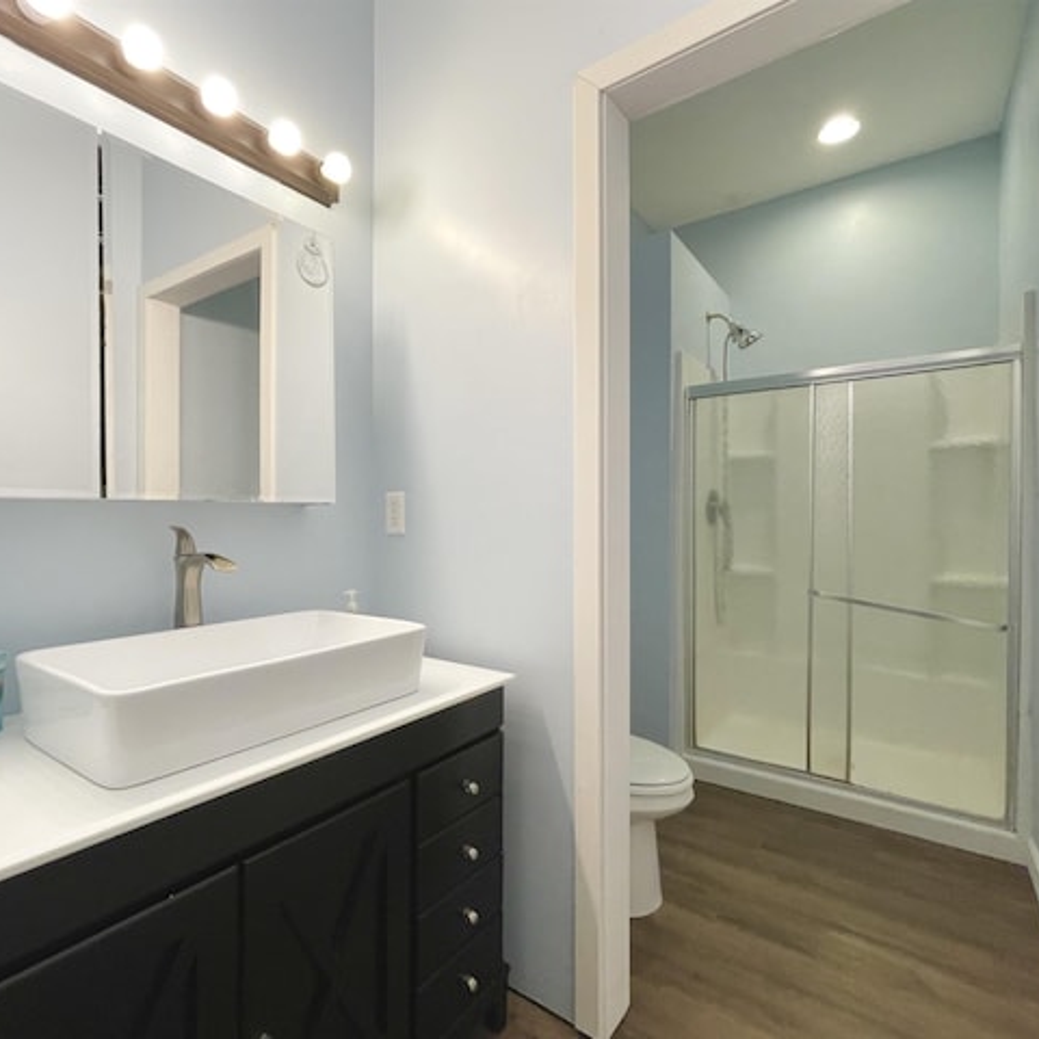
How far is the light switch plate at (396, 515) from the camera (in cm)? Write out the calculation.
Opposite edges: (395, 490), (395, 535)
Physical size ≈ 12.8 cm
Size in the image = 535 - 490 = 45 px
Focal length ≈ 580 px
Distance = focal length × physical size / size in the image = 580 × 12.8 / 45 = 165.0 cm
